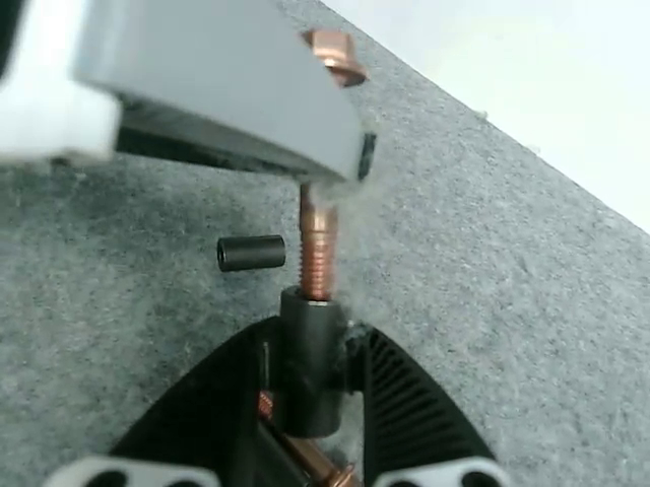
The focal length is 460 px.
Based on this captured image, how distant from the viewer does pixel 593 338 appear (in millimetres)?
285

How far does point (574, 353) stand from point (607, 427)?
0.04 meters

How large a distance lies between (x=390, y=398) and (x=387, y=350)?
1.8 centimetres

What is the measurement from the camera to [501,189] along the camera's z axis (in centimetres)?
37.6

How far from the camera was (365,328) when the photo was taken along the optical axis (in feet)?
0.40

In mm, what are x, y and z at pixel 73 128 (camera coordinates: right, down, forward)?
(-28, -13, 50)

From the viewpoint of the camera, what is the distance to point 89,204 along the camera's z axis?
24.2 centimetres

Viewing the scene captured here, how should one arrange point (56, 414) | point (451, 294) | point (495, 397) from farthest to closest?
point (451, 294) → point (495, 397) → point (56, 414)

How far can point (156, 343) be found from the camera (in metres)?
0.20

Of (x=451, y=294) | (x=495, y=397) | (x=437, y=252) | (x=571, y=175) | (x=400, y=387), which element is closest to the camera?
(x=400, y=387)

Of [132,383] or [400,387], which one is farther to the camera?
[132,383]

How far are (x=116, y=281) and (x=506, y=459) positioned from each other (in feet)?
0.65

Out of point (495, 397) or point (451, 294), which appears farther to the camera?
point (451, 294)

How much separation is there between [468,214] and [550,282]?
0.238ft

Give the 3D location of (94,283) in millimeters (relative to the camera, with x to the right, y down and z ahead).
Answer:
(-111, 18, 211)

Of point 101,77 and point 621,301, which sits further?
point 621,301

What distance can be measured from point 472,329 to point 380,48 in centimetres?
36.4

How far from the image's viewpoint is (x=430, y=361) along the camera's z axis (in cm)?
23.6

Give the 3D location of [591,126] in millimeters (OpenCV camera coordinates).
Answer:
(223, -103, 403)

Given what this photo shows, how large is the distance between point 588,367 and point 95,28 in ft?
0.96

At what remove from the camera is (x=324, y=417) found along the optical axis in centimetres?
11.8

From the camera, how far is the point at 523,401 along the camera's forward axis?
0.24m

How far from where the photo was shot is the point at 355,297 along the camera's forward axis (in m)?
0.25
